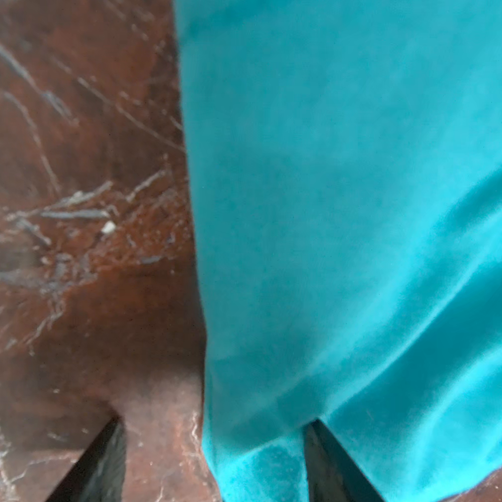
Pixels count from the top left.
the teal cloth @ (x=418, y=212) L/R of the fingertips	right
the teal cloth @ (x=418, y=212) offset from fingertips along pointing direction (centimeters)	1.0
